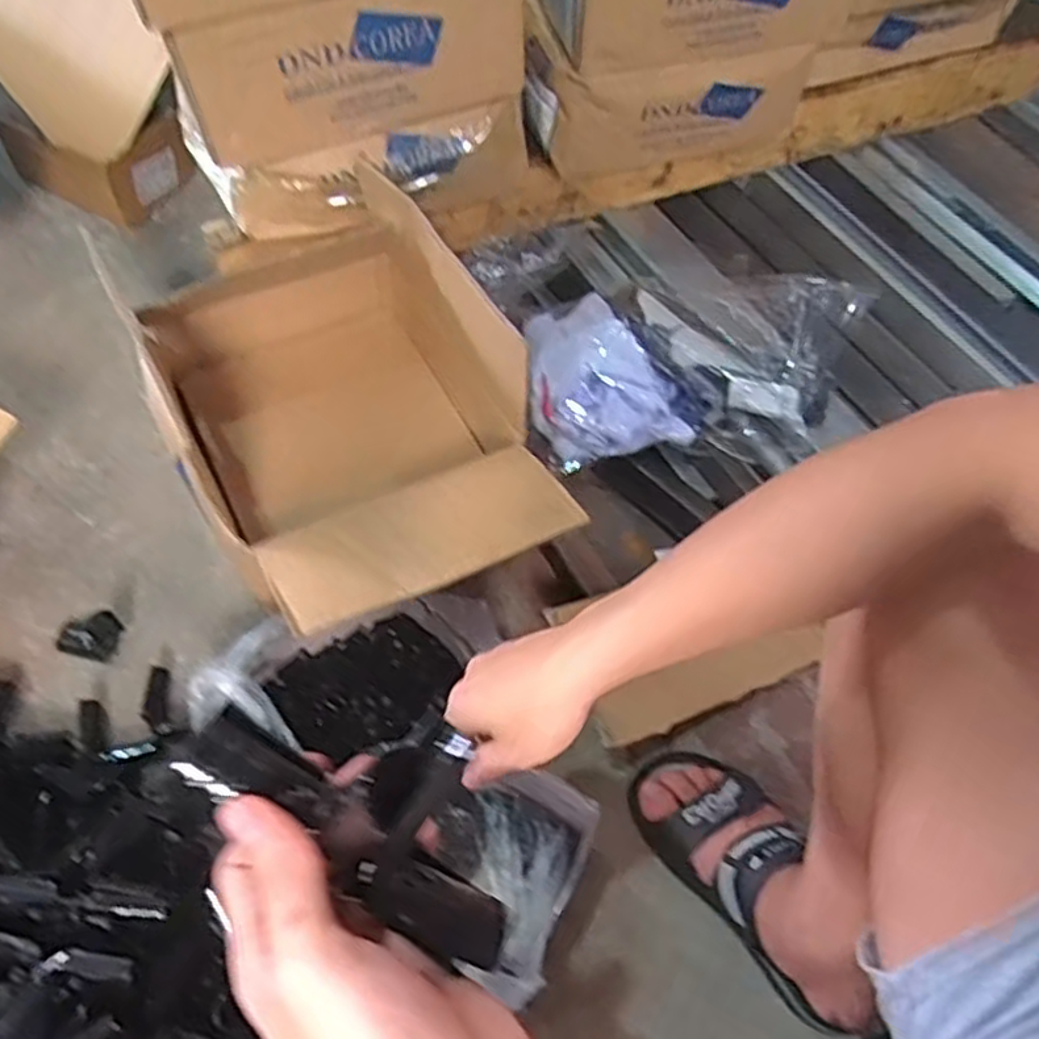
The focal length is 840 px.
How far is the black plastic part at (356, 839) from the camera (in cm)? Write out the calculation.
Endpoints: (213, 718), (498, 960)
Real span ≈ 13.3 cm
Span in the image = √((498 − 213)² + (960 − 718)²) = 374 px
Distance = focal length × real span / span in the image = 840 × 13.3 / 374 = 29.9 cm
